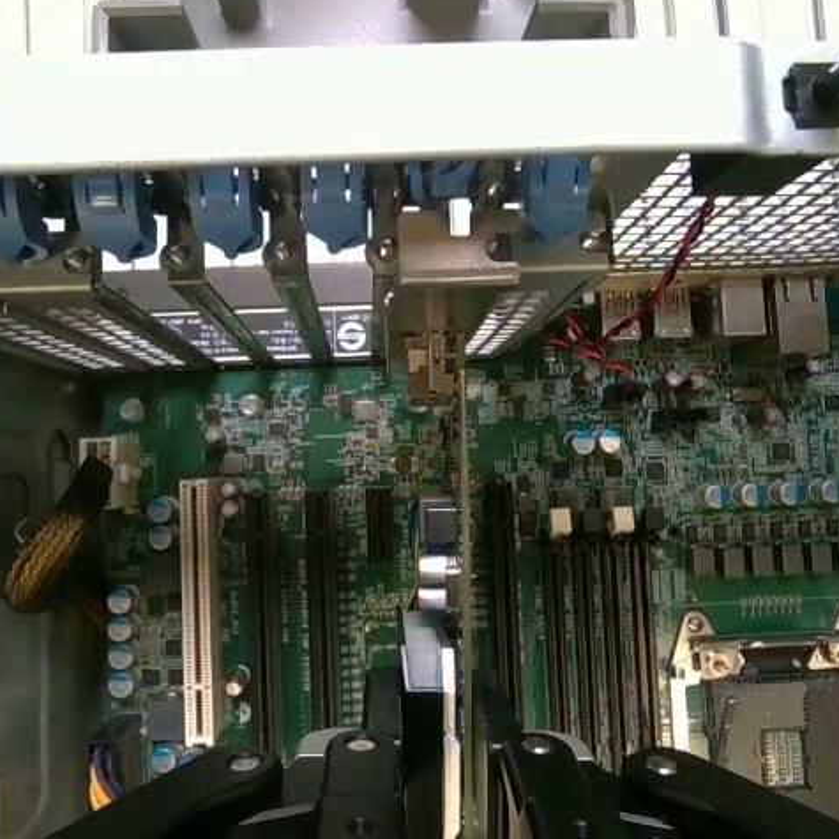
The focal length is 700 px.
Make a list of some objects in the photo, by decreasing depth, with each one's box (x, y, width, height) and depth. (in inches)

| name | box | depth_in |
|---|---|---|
| black memory slot | [542, 542, 30, 191] | 9.4 |
| black memory slot | [246, 495, 37, 257] | 9.4 |
| black memory slot | [569, 540, 33, 214] | 9.4 |
| black memory slot | [482, 480, 41, 237] | 9.4 |
| black memory slot | [627, 539, 32, 213] | 9.3 |
| black memory slot | [593, 539, 36, 231] | 9.3 |
| red wire | [548, 198, 167, 180] | 9.3 |
| black memory slot | [304, 491, 37, 238] | 9.2 |
| white PCI slot | [178, 479, 45, 268] | 9.1 |
| blue capacitor | [150, 744, 34, 30] | 8.9 |
| blue plastic clip | [406, 161, 71, 44] | 5.0 |
| blue plastic clip | [300, 163, 67, 90] | 4.9 |
| blue plastic clip | [519, 155, 71, 89] | 4.9 |
| blue plastic clip | [187, 168, 76, 90] | 4.9 |
| blue plastic clip | [72, 173, 85, 90] | 4.9 |

